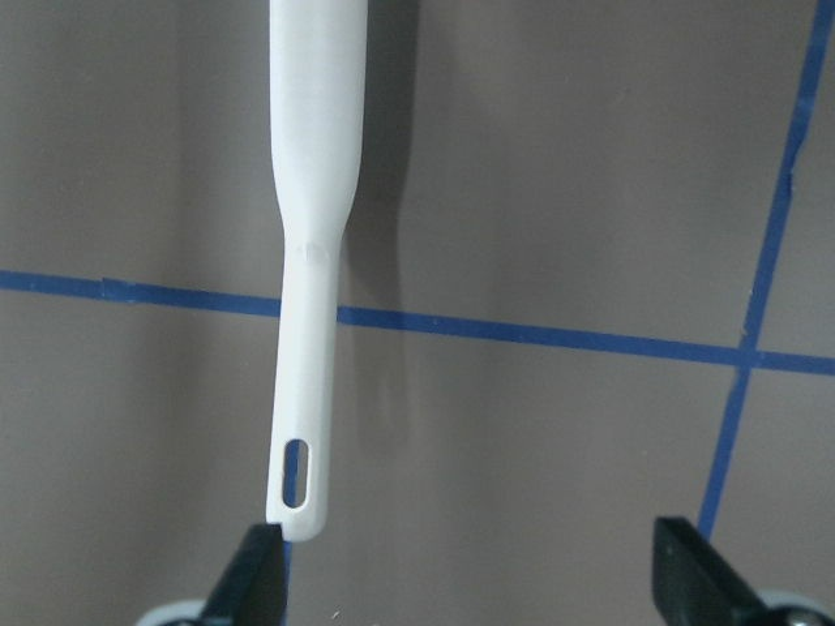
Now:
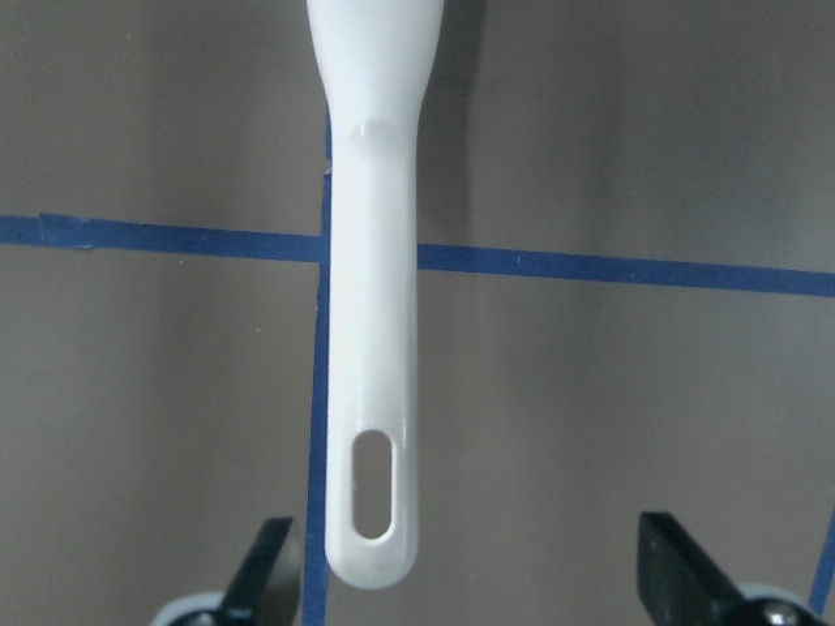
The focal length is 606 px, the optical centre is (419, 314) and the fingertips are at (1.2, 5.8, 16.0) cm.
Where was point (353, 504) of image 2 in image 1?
[283, 485]
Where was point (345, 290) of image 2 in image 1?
[285, 349]
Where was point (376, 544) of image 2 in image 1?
[295, 512]
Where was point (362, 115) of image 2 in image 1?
[303, 238]
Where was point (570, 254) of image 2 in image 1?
[475, 320]
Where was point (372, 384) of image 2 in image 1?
[299, 409]
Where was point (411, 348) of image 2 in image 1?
[326, 388]
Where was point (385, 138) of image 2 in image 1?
[315, 254]
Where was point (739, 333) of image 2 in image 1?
[605, 382]
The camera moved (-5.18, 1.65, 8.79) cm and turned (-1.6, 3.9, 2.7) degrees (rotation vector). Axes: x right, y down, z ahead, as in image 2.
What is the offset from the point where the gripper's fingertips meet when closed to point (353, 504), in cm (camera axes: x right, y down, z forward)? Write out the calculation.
Same point in image 1: (283, 485)
Lens distortion: small
With the camera's turn undone = (283, 485) rotated by (1.6, -3.9, -2.7) degrees = (248, 477)
Disparity in x = 248 - 353 = -105 px
Pixels from centre = 248 - 419 = -171 px
Depth = (focal length * move right - pixels from centre * move ahead) / disparity = (606 * (-5.18) - (-171) * 8.79) / (-105) = (-3139.08 - (-1503.09)) / (-105) = -1635.99 / (-105) = 15.6 cm
Right of the camera = (x - centre x) * depth / focal length = (353 - 419) * 15.6 / 606 = -1.7 cm
Down from the camera = (y - centre y) * depth / focal length = (504 - 314) * 15.6 / 606 = 4.9 cm
Offset = (right, down, depth) - fingertips = (-1.7, 4.9, 15.6) - (1.2, 5.8, 16.0) = (-2.9, -0.9, -0.4) cm
Between the fingers? maybe
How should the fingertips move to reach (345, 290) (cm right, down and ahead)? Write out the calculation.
Same point in image 1: (285, 349)
Lens distortion: small
With the camera's turn undone = (285, 349) rotated by (1.6, -3.9, -2.7) degrees = (243, 340)
Disparity in x = 243 - 345 = -102 px
Pixels from centre = 243 - 419 = -176 px
Depth = (focal length * move right - pixels from centre * move ahead) / disparity = (606 * (-5.18) - (-176) * 8.79) / (-102) = (-3139.08 - (-1547.04)) / (-102) = -1592.04 / (-102) = 15.6 cm
Right of the camera = (x - centre x) * depth / focal length = (345 - 419) * 15.6 / 606 = -1.9 cm
Down from the camera = (y - centre y) * depth / focal length = (290 - 314) * 15.6 / 606 = -0.6 cm
Offset = (right, down, depth) - fingertips = (-1.9, -0.6, 15.6) - (1.2, 5.8, 16.0) = (-3.1, -6.4, -0.4) cm
Between the fingers? no
